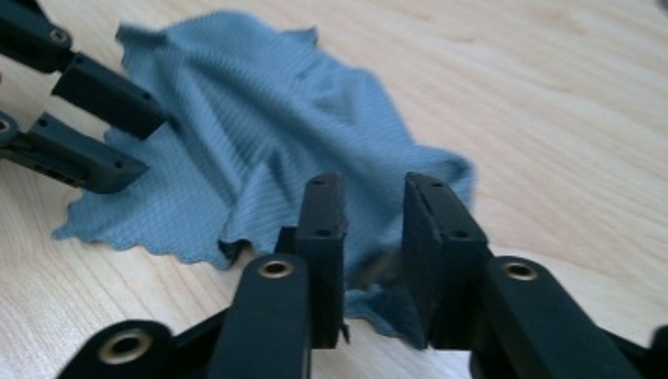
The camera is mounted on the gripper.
The scene depth at the spot at pixel (23, 238) is 16.2cm.
Measured from the camera, the spot at pixel (122, 376) is 5.0cm away.
Of the spot at pixel (64, 17) and the spot at pixel (260, 25), the camera is farther from the spot at pixel (64, 17).
Of the spot at pixel (547, 211) and the spot at pixel (127, 30), the more distant from the viewpoint is the spot at pixel (127, 30).
